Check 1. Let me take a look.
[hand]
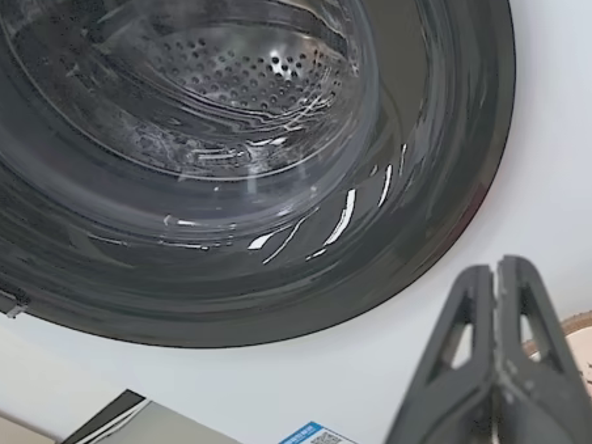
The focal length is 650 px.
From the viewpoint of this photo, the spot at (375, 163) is 55.6 cm away.
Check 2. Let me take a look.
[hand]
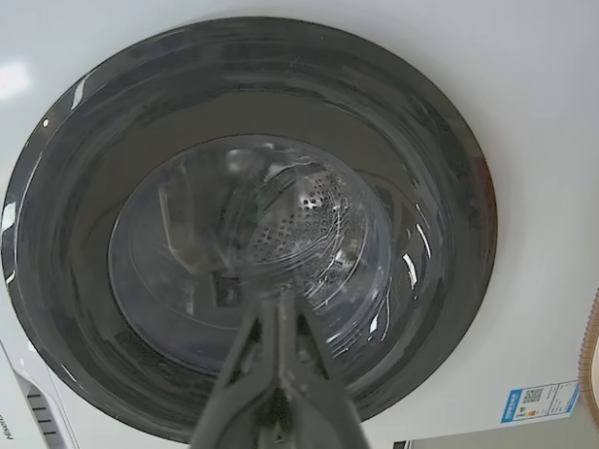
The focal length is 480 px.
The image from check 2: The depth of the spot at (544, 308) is 63.0 cm.
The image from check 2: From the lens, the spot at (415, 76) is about 45.8 cm away.
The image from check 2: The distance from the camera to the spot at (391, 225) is 53.6 cm.
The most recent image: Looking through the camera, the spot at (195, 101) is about 44.2 cm away.
